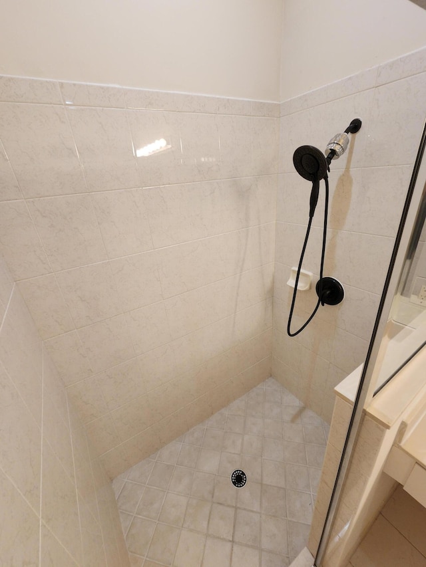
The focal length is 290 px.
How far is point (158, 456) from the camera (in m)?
1.465
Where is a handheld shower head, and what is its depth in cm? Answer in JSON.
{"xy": [311, 170], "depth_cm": 100.4}
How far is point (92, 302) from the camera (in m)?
1.064
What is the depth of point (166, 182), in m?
1.065
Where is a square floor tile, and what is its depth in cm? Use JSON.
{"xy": [247, 528], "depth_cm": 118.5}
